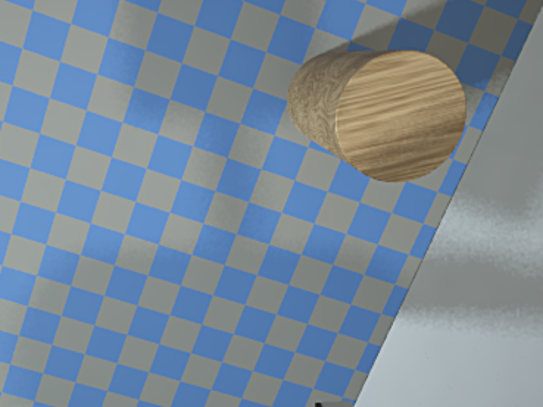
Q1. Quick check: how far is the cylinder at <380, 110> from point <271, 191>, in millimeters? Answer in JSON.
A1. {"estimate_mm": 105}

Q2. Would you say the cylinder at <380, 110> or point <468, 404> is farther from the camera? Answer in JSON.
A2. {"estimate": "point <468, 404>"}

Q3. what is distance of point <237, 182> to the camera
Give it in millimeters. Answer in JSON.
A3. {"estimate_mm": 278}

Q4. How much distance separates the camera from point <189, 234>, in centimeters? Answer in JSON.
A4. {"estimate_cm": 28.2}

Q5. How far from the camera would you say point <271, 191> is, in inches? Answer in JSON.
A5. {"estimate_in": 11.1}

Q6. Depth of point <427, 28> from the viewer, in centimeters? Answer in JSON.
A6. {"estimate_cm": 27.2}

